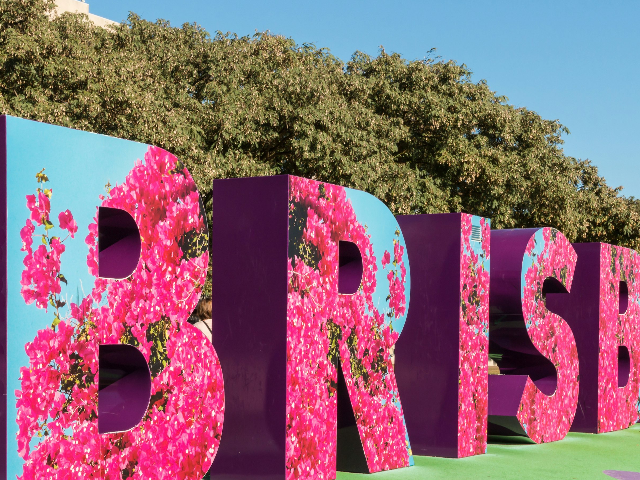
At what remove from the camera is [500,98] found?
29989mm

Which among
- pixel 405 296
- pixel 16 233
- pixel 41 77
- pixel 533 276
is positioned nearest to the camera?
pixel 16 233

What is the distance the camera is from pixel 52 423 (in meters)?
7.15

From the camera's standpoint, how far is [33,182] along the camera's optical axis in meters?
7.13

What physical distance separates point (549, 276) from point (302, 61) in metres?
14.3

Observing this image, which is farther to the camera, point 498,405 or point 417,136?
point 417,136

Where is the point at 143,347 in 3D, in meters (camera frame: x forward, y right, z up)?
(8.07, -1.47, -0.90)

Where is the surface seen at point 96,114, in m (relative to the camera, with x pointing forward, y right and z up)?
(20.02, -4.60, 2.61)

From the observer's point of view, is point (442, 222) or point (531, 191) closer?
point (442, 222)

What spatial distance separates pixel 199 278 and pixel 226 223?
138 centimetres

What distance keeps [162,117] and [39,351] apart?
14.2m

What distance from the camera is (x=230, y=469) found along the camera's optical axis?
982cm

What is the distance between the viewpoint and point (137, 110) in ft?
66.8

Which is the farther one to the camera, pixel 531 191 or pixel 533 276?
pixel 531 191

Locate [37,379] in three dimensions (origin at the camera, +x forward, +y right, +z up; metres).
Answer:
(7.07, -2.05, -1.02)

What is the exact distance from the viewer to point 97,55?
72.6 feet

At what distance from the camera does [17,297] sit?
22.9 feet

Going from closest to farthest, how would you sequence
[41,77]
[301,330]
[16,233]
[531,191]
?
[16,233]
[301,330]
[41,77]
[531,191]

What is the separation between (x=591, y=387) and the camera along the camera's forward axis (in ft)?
49.1

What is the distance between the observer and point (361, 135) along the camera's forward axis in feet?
76.4

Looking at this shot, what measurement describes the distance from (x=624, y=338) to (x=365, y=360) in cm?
695

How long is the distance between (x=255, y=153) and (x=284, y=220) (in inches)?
563

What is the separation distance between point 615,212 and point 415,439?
72.9 feet
